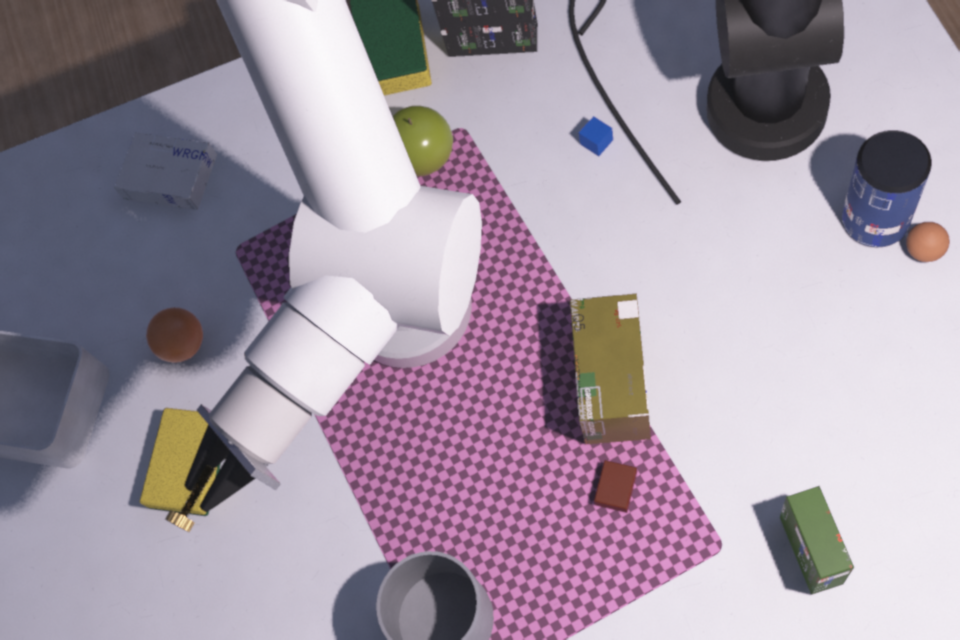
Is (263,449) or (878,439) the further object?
(878,439)

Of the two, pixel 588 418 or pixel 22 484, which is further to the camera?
pixel 22 484

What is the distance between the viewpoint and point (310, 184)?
0.823 m

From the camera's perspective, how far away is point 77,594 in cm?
121.7

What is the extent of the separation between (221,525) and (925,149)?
0.756 meters

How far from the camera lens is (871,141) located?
1141 millimetres

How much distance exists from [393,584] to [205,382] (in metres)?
0.319

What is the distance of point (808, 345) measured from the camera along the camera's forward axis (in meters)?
1.203

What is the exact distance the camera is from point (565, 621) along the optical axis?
3.731 feet

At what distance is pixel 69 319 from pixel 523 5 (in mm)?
589

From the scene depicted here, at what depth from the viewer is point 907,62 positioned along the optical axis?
1304 millimetres

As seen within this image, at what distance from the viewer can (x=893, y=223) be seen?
46.38 inches

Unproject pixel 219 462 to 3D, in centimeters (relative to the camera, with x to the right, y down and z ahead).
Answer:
(-18.3, 10.0, 87.4)

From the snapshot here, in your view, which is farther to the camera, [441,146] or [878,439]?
[441,146]

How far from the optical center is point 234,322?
4.281 feet

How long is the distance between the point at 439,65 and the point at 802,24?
438 mm

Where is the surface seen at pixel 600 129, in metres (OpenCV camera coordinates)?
(0.126, -0.199, 1.299)

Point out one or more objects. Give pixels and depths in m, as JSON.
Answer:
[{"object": "ball", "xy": [174, 334], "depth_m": 1.250}, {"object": "block", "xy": [615, 486], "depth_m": 1.160}]
